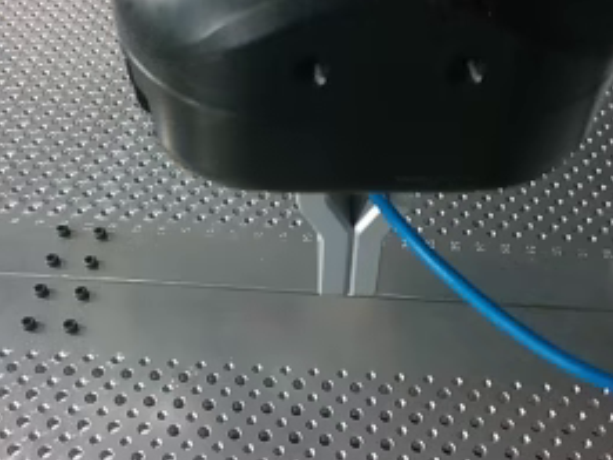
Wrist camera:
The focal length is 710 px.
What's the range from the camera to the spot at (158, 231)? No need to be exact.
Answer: about 58 cm
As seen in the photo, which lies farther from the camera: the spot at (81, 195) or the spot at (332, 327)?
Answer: the spot at (81, 195)
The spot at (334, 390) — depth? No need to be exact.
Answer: about 49 cm
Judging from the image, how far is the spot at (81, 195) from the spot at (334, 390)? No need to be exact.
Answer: about 28 cm
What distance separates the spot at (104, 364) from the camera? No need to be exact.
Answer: about 49 cm
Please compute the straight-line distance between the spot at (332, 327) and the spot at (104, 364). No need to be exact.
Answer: about 16 cm
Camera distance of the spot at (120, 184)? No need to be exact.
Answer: about 61 cm
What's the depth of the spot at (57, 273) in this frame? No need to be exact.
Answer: about 55 cm
